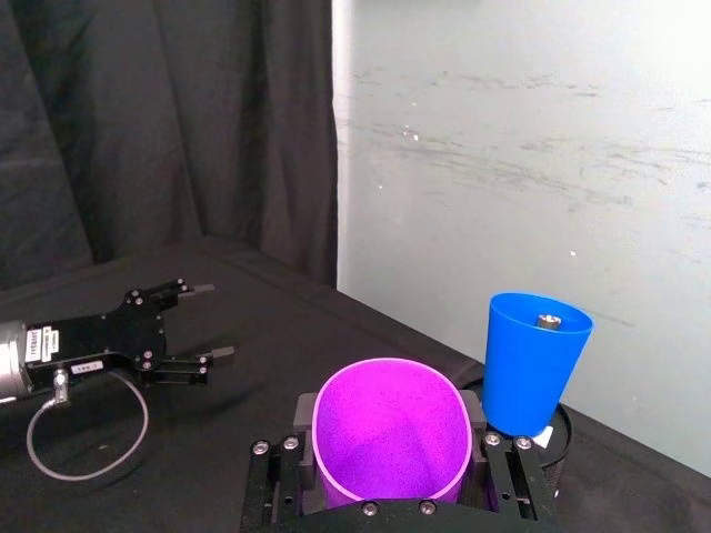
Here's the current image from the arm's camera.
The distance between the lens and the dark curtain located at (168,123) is 74.4 centimetres.
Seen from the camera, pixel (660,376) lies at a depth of 65.1 centimetres.
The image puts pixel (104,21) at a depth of 64.1 centimetres.
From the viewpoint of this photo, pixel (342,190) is 98.5 centimetres away.
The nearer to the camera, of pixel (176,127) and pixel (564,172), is pixel (564,172).
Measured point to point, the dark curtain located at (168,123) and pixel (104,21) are 16.5 centimetres apart.
